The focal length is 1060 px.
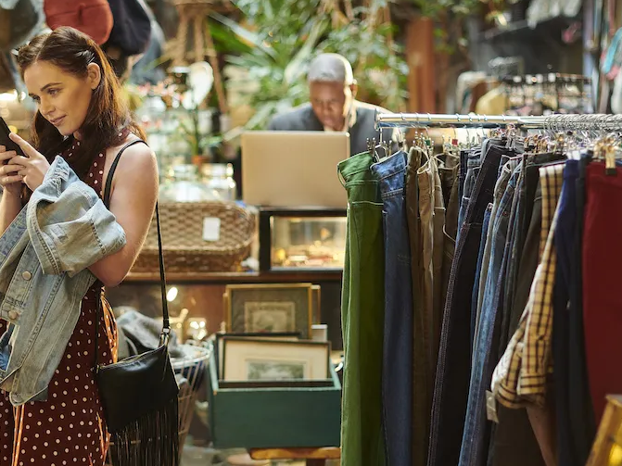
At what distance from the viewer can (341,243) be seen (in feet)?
12.7

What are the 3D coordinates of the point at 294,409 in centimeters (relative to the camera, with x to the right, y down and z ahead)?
(-5, 53, 316)

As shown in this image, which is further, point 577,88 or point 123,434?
point 577,88

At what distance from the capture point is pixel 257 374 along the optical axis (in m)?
3.38

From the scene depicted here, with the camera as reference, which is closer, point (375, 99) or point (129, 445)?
point (129, 445)

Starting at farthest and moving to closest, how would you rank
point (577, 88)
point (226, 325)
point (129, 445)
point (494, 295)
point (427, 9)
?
point (427, 9) → point (577, 88) → point (226, 325) → point (129, 445) → point (494, 295)

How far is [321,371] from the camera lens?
3367mm

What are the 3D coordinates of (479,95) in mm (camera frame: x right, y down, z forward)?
(1182, -965, 7595)

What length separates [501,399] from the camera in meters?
1.99

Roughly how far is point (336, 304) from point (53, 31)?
176cm

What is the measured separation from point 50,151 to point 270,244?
126cm

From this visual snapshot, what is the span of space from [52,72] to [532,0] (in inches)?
260

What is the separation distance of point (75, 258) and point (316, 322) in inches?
63.0

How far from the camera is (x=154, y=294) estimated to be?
382 centimetres

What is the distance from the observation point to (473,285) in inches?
91.7

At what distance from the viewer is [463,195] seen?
2423 mm

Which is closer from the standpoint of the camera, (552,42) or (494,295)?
(494,295)

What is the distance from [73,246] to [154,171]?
0.31 meters

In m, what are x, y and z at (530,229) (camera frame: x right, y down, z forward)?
(0.42, -0.01, 2.05)

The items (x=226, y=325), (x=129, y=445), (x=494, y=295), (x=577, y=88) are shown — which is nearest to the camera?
(x=494, y=295)

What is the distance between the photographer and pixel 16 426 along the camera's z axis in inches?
94.9

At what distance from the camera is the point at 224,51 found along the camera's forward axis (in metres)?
8.97

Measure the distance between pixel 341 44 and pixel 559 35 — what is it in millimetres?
2156
